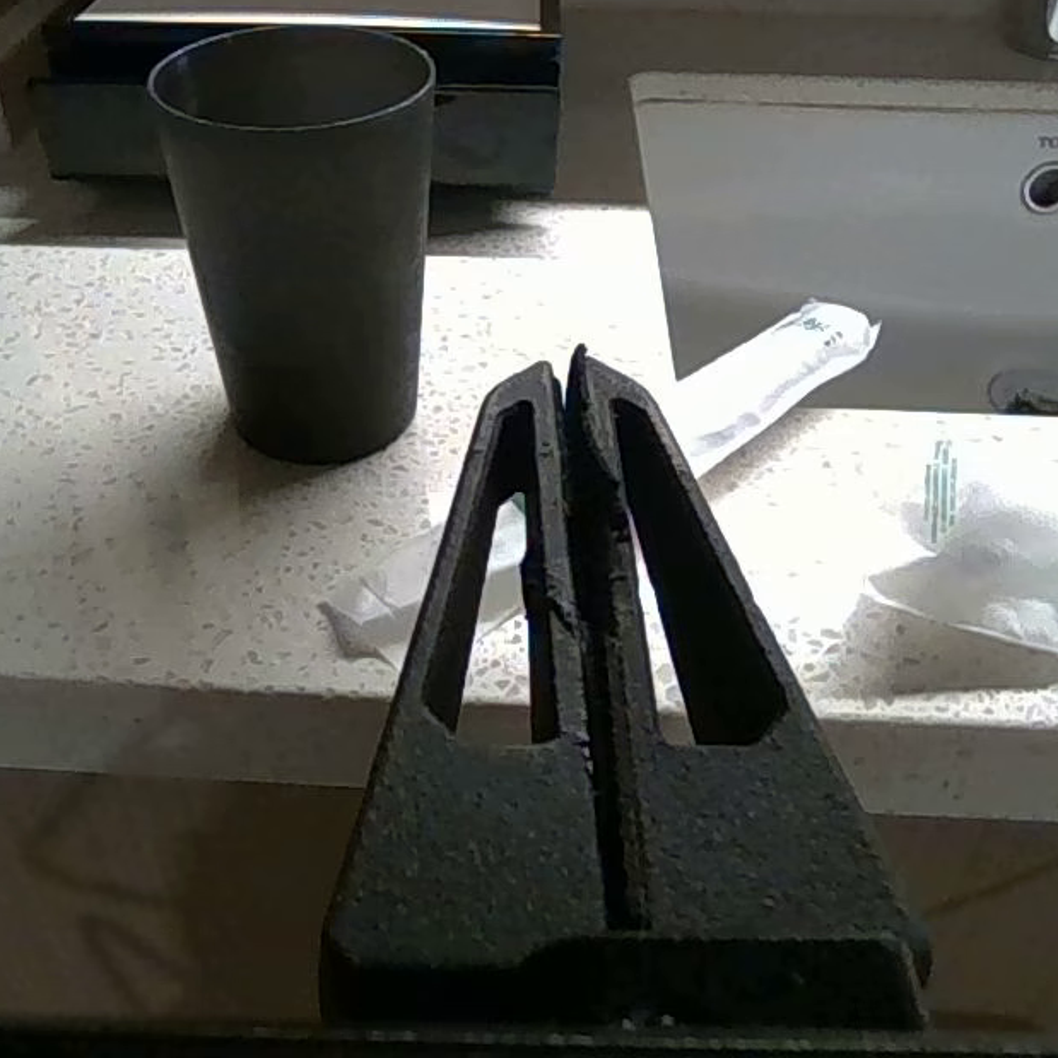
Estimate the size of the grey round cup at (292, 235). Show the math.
Actual size ~ 13.4 cm
Endpoints: (292, 28), (292, 460)
Size in pixels = 460 - 28 = 432 px
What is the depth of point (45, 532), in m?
0.32
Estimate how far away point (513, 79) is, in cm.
48.8
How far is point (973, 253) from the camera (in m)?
0.66
